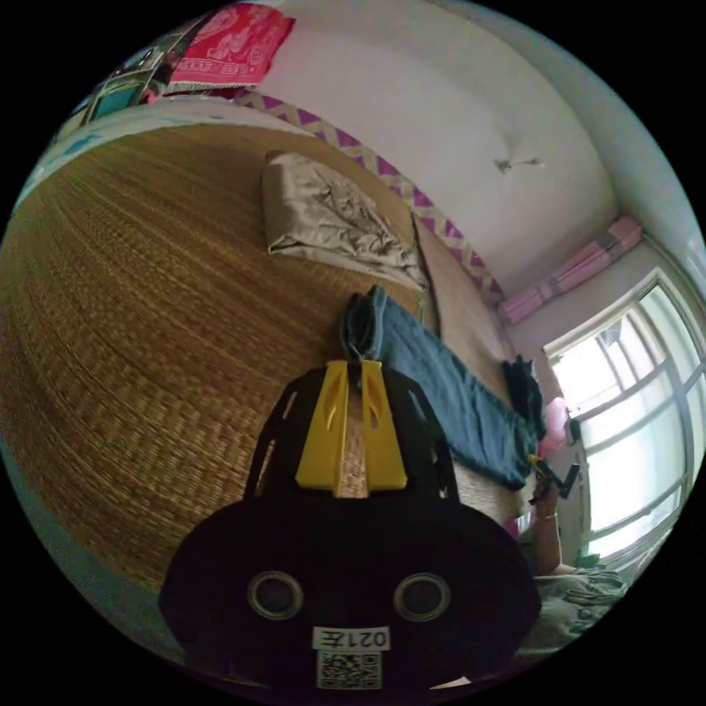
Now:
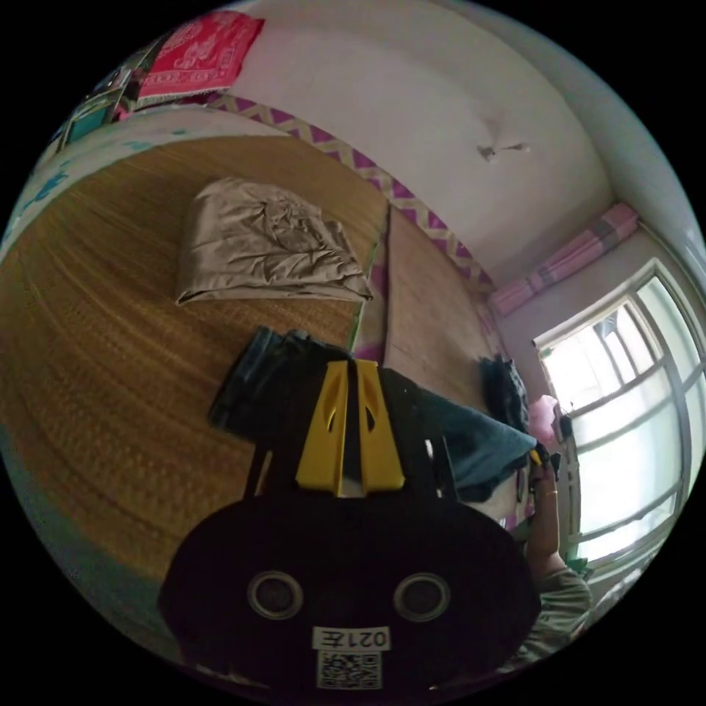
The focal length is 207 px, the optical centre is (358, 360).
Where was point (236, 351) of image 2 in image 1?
[333, 311]
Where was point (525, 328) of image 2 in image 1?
[534, 336]
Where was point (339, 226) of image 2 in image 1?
[388, 222]
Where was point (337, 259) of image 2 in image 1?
[399, 247]
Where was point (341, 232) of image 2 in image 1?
[391, 227]
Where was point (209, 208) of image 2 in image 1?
[287, 174]
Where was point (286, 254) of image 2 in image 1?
[362, 233]
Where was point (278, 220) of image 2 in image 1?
[344, 203]
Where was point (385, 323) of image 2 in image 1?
[435, 315]
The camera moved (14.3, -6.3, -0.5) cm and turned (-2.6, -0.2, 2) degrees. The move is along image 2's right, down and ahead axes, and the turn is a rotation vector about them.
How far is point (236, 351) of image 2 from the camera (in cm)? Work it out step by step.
Match in image 1: (333, 311)
Lens distortion: too large to triangulate
Depth ≈ 27.4 cm
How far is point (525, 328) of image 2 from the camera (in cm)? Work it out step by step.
Match in image 1: (534, 336)
Lens distortion: too large to triangulate
Depth ≈ 153.2 cm
